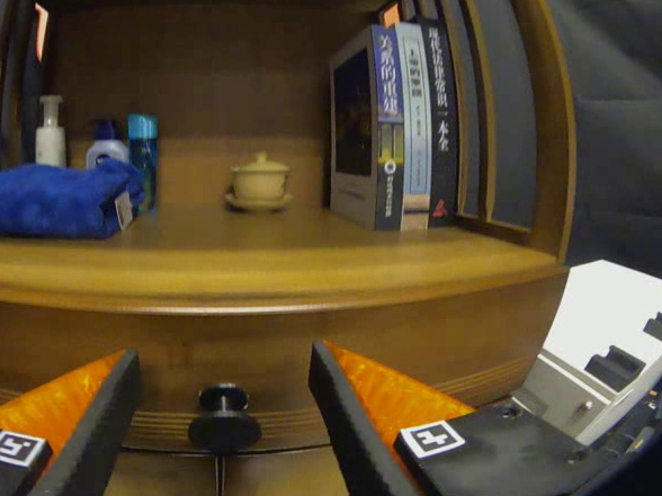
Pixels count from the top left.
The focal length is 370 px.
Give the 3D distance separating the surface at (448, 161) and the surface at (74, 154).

528 mm

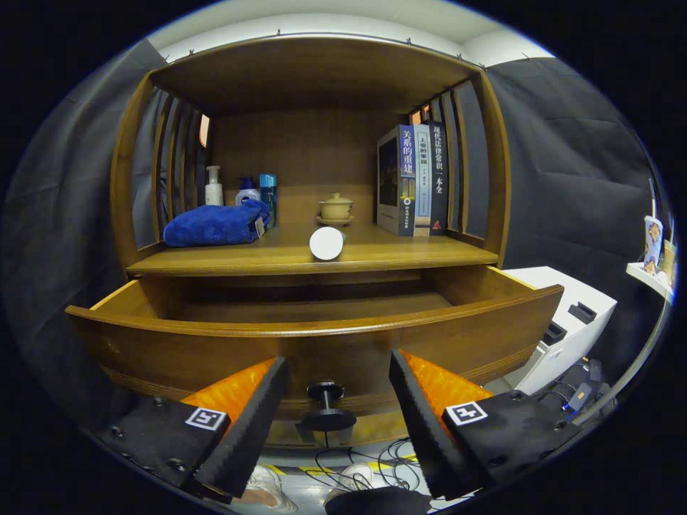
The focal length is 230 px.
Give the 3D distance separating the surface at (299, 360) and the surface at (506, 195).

344 mm

